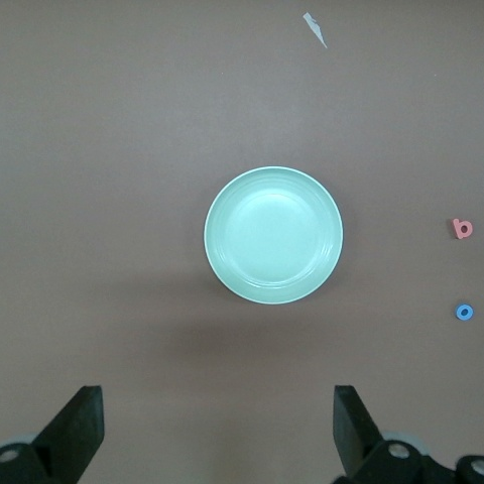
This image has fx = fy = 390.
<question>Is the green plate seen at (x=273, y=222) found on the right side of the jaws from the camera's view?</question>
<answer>Yep</answer>
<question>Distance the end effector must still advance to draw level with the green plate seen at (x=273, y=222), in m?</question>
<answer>Close to 0.42 m.</answer>
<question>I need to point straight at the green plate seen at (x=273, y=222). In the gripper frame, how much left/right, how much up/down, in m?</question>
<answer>The gripper should go 0.05 m right and 0.06 m up.</answer>
